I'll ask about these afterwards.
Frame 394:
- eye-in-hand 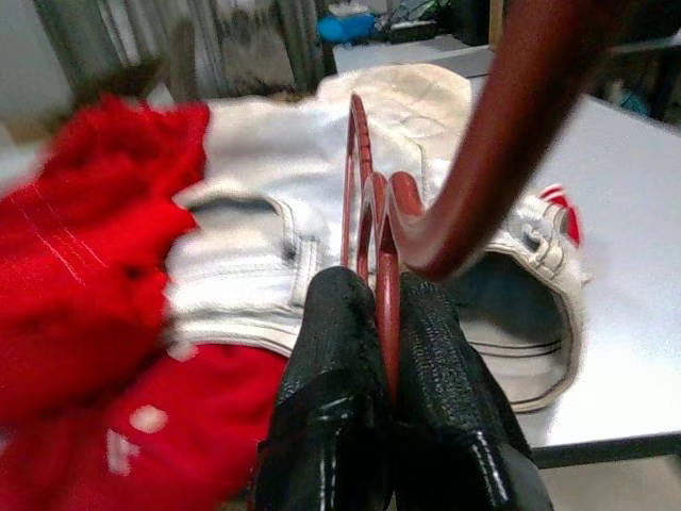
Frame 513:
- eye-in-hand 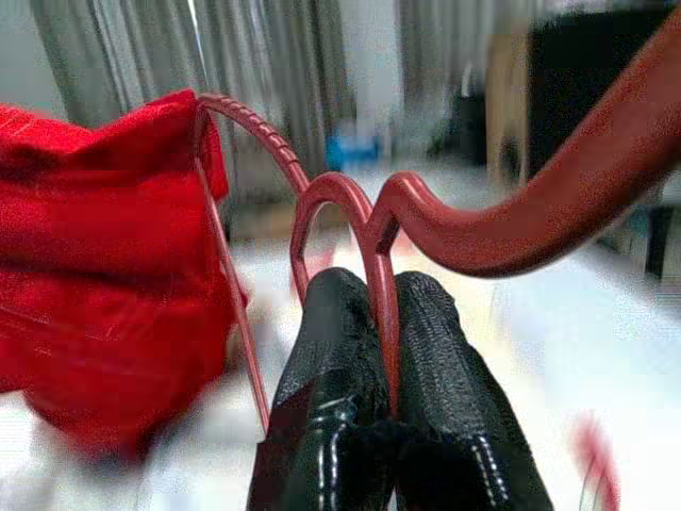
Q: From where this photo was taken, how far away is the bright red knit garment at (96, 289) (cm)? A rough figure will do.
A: 26 cm
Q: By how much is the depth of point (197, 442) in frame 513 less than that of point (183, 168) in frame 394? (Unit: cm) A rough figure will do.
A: 4 cm
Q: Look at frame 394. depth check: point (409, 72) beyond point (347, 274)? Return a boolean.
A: true
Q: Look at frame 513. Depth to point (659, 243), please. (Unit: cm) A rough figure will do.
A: 78 cm
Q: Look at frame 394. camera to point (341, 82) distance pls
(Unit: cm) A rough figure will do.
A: 44 cm
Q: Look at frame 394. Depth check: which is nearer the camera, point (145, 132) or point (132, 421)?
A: point (132, 421)
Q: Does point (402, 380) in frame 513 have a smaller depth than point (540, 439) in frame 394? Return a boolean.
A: true
